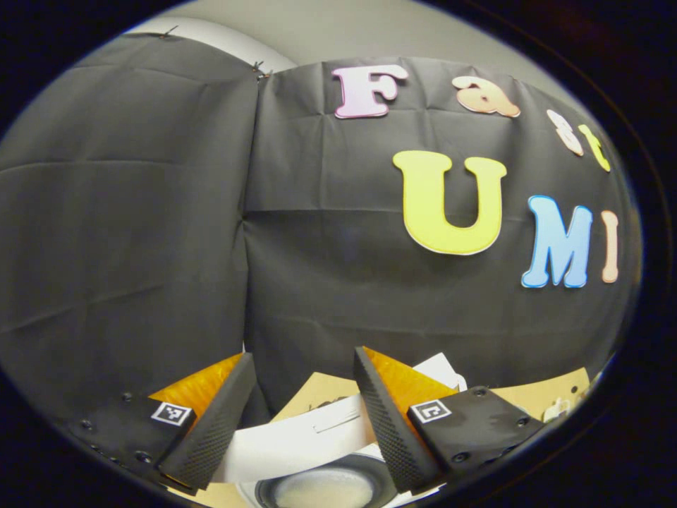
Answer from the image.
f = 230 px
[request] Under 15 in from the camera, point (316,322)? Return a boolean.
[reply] False
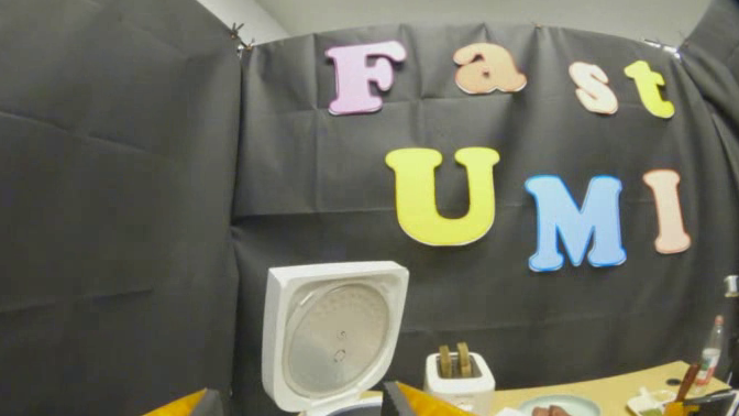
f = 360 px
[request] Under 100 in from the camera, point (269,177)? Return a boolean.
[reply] True
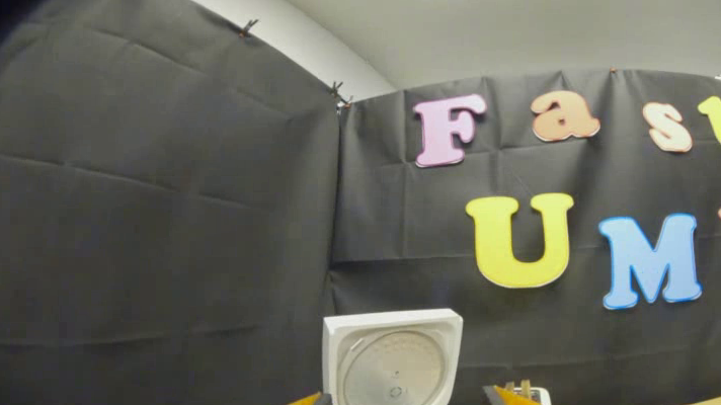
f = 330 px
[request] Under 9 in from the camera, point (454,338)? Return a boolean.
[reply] False
